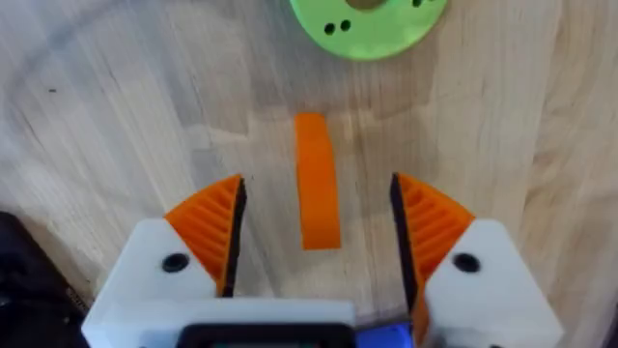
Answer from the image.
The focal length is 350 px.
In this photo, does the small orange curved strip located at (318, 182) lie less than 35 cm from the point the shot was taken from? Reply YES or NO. YES
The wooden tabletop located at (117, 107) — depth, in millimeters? Its depth is about 217 mm.
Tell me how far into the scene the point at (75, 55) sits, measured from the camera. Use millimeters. Around 199 mm.
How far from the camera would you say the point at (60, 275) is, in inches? Roughly 10.8 in.
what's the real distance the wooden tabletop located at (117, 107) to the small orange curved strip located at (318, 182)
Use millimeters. Straight line: 139 mm.
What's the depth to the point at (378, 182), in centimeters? Roughly 26.9 cm from the viewpoint.
